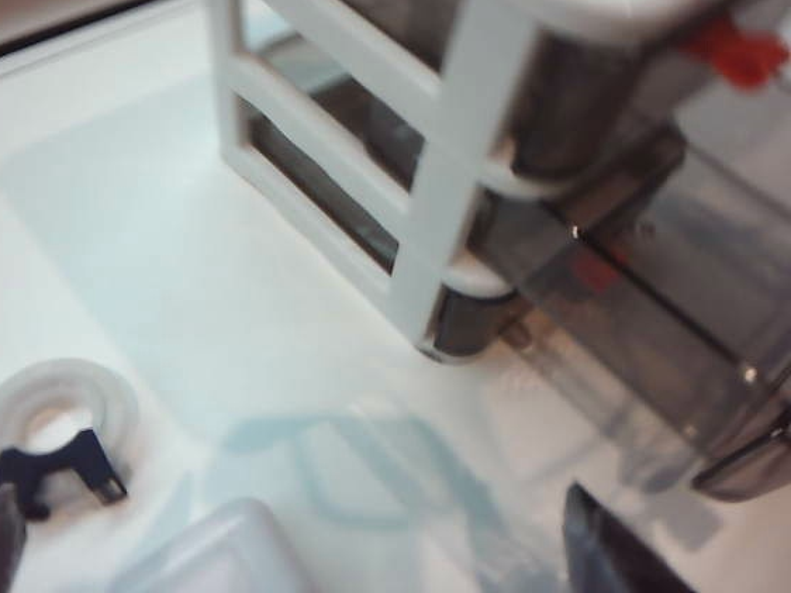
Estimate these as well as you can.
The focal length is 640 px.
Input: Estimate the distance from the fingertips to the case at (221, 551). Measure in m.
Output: 0.128 m
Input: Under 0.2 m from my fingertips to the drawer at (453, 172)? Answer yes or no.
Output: yes
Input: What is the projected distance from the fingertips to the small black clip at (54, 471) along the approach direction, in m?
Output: 0.082 m
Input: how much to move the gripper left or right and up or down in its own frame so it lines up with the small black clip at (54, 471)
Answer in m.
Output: 0.087 m left and 0.081 m down
